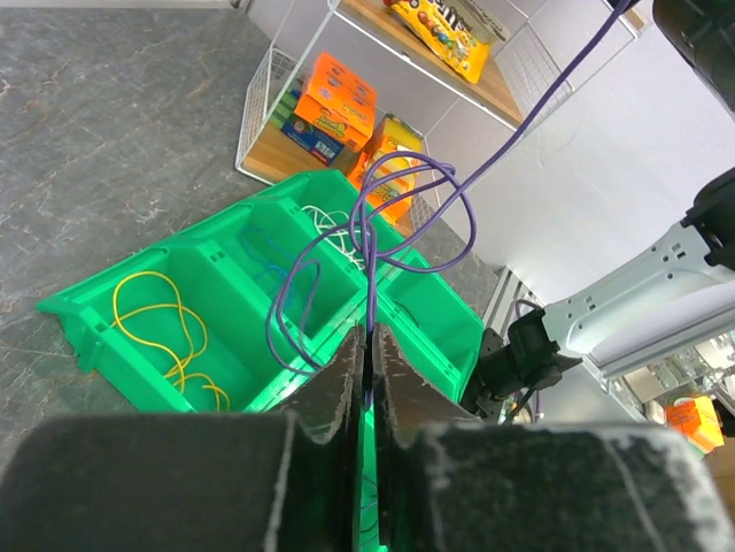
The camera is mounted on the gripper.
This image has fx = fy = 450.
**Question:** Would you say the surface at (697, 37) or the surface at (642, 340) is farther from the camera?
**Answer:** The surface at (642, 340)

**Question:** Would you say the surface at (67, 185) or the surface at (333, 405) is farther from the camera?
**Answer:** The surface at (67, 185)

**Question:** Would you say the surface at (675, 202) or the surface at (75, 44) is farther from the camera?
**Answer:** The surface at (675, 202)

**Question:** Give the depth of the surface at (101, 18) relative to the camera.
**Answer:** Around 0.594 metres

